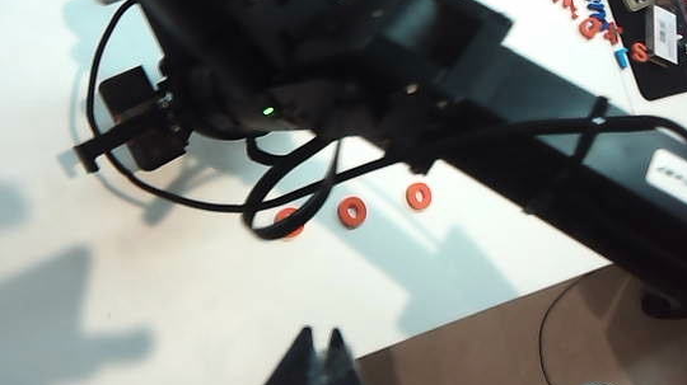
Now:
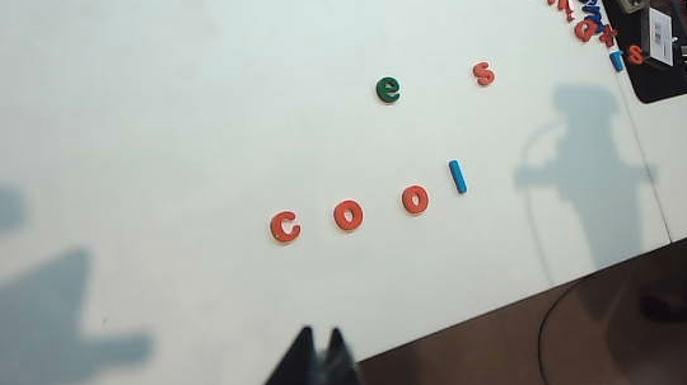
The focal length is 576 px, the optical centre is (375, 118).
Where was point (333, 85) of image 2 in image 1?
hidden
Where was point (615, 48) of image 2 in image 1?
[619, 46]
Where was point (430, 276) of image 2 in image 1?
[433, 273]
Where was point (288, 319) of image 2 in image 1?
[289, 317]
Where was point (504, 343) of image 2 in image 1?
[505, 339]
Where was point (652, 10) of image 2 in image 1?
[656, 8]
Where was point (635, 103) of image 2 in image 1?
[639, 101]
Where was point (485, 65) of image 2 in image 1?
hidden
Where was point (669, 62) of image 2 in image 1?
[674, 60]
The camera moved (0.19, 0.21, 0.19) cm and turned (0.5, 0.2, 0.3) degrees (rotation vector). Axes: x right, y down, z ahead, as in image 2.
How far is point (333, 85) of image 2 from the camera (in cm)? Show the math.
Match in image 1: hidden, so can't triangulate
Depth: about 51.1 cm
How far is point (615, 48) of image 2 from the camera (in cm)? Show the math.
Match in image 1: (619, 46)
Lens distortion: small
With the camera's turn undone = (619, 46) rotated by (-0.5, -0.2, -0.3) degrees = (616, 50)
Shift in y = 50 - 48 = 2 px, too small to triangulate
Depth: about 68.0 cm
